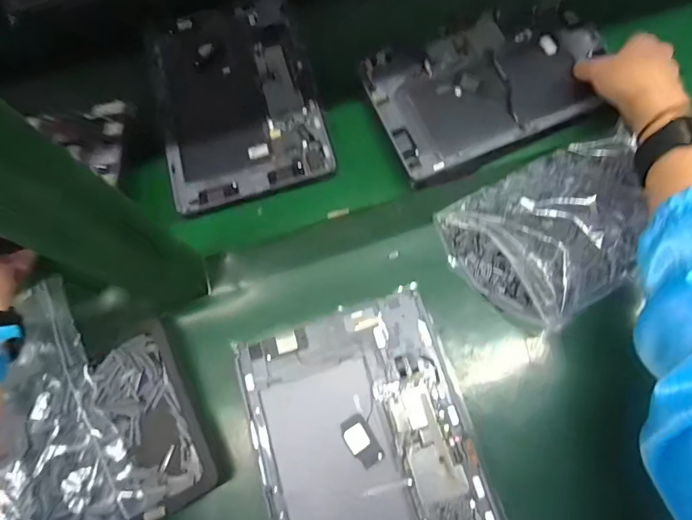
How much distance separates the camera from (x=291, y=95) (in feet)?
1.590

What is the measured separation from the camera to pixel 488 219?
40.5 cm

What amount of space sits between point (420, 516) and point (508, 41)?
471 millimetres

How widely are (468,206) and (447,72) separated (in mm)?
154

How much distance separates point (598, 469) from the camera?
36.4 centimetres

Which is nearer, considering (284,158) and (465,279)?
(465,279)

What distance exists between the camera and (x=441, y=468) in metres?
0.332

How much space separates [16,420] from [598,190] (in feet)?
1.777

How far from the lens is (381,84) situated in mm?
461

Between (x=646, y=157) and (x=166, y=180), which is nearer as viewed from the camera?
(x=646, y=157)

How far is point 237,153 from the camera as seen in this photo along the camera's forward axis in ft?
1.539

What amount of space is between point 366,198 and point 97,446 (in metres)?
0.317

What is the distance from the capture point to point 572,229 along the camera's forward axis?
1.267ft

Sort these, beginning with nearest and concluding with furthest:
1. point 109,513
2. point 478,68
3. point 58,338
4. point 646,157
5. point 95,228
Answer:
point 95,228, point 646,157, point 109,513, point 58,338, point 478,68

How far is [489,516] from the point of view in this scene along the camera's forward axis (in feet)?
1.046

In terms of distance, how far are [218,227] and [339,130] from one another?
16.0 centimetres

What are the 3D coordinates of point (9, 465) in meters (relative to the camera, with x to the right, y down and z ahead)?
(-0.261, 0.161, 0.366)

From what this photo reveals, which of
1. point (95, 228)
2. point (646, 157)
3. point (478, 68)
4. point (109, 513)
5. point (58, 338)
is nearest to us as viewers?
point (95, 228)

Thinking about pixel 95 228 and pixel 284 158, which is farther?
pixel 284 158

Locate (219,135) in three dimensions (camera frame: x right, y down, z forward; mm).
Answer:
(-133, -134, 483)

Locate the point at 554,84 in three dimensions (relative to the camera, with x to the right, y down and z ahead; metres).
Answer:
(0.218, -0.182, 0.435)

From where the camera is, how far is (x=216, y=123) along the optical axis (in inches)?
19.17

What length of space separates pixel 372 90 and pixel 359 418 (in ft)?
1.071
